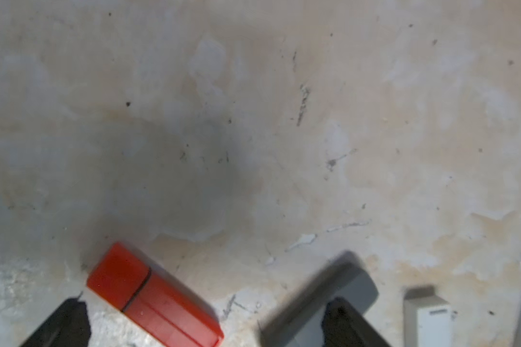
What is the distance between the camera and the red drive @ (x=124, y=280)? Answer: 4.7 inches
